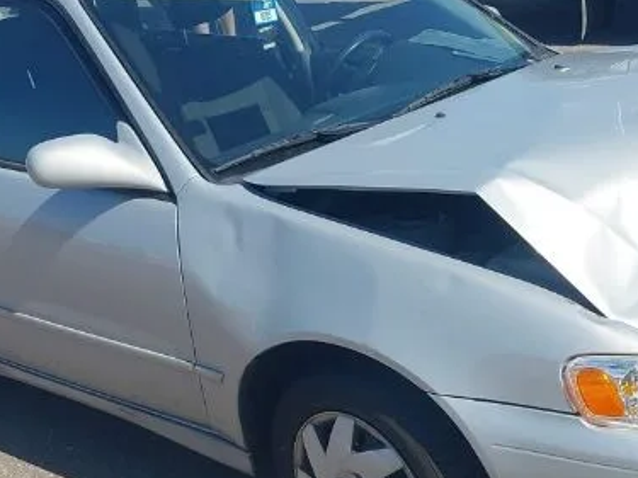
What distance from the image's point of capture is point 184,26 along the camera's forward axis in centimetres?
366

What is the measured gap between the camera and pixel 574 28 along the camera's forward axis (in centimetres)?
1078

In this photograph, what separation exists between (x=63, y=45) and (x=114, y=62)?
0.80ft

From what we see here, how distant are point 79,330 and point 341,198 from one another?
1022 millimetres

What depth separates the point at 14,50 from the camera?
377 centimetres

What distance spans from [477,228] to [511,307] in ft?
1.24

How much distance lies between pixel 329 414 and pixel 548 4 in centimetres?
1017

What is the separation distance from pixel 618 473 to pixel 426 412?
1.56 ft

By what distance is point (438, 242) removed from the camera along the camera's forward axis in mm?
2885

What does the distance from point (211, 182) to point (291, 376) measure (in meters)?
0.55

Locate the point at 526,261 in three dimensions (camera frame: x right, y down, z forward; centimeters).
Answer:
(47, 5, 273)

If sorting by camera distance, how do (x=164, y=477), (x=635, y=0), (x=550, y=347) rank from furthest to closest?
(x=635, y=0)
(x=164, y=477)
(x=550, y=347)

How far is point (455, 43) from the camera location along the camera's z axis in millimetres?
3972

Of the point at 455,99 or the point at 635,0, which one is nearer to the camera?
the point at 455,99

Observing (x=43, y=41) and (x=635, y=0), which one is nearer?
(x=43, y=41)

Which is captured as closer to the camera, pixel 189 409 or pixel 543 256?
pixel 543 256

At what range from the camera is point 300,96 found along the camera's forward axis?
11.6 ft

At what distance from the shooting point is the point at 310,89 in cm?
359

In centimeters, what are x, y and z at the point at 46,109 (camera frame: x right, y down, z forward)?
(-82, -39, 364)

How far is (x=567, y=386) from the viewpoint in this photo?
2498mm

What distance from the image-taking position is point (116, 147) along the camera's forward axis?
3.29 metres

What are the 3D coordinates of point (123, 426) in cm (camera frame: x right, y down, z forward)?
(-69, 66, 428)

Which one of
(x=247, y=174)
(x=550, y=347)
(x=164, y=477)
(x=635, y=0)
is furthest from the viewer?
(x=635, y=0)
